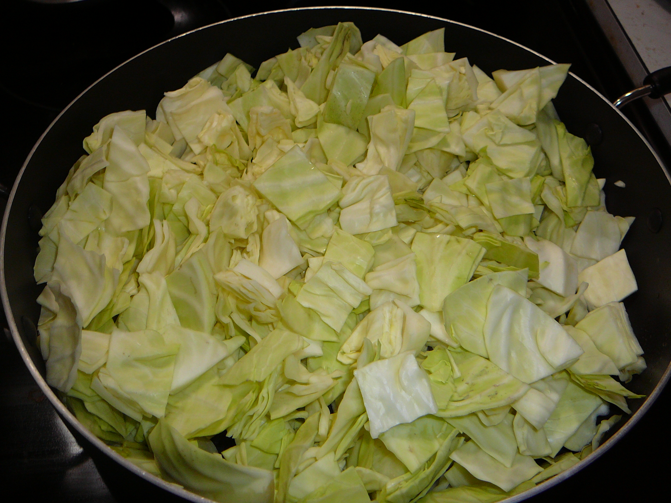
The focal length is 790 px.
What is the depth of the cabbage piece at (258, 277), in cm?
39.1
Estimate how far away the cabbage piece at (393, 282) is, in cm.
39.8
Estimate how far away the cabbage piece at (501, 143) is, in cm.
44.8
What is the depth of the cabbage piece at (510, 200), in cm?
43.0
